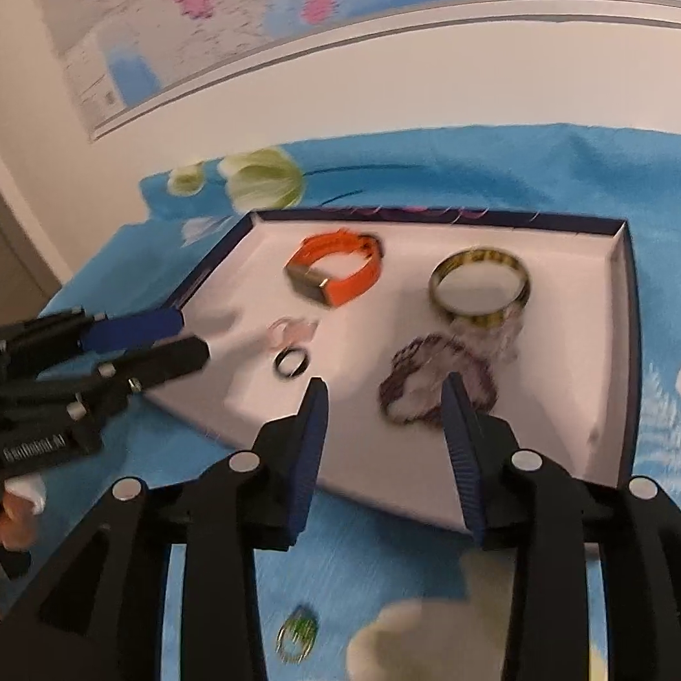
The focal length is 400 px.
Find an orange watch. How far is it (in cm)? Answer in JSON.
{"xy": [328, 290], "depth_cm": 24.5}
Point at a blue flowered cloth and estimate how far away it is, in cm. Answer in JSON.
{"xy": [414, 597], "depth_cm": 12.4}
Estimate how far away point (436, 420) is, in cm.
18.1
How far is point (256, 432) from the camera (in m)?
0.202
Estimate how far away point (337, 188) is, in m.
0.385
